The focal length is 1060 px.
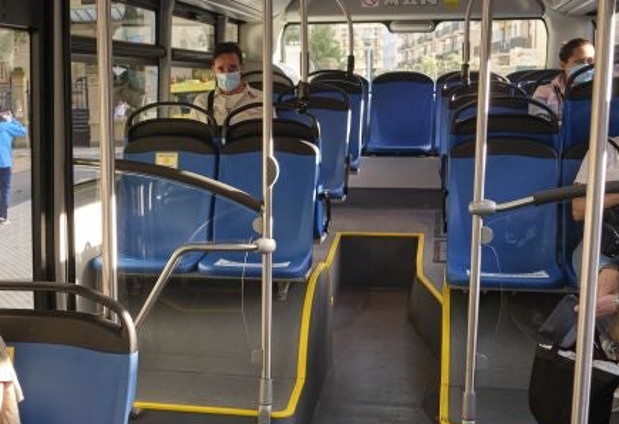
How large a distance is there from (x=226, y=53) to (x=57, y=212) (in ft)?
5.28

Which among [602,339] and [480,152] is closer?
[602,339]

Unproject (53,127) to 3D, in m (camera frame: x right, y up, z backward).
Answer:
(-1.28, 0.43, -5.26)

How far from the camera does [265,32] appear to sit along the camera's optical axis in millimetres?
4345

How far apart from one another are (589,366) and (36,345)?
1450 mm

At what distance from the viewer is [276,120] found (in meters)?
5.95

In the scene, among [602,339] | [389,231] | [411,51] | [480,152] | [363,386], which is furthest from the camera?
[411,51]

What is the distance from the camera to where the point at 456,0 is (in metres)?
12.0

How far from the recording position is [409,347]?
266 inches

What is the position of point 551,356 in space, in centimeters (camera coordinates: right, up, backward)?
(73, -44, -324)

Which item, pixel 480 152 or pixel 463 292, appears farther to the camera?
pixel 463 292

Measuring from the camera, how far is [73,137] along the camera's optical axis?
547 cm

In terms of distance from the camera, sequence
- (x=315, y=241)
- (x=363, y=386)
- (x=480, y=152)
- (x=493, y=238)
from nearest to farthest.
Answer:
1. (x=480, y=152)
2. (x=493, y=238)
3. (x=363, y=386)
4. (x=315, y=241)

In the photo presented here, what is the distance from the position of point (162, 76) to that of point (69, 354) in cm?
491

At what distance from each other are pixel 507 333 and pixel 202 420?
56.9 inches

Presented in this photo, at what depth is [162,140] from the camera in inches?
231

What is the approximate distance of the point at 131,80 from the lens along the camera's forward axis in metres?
7.00

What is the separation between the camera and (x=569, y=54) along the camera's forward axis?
23.5 ft

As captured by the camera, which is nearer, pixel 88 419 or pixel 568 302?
pixel 88 419

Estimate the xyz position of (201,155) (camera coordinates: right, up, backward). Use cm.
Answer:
(-60, 31, -583)

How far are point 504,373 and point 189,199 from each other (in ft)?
5.52

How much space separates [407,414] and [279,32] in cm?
748

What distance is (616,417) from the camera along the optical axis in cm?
433
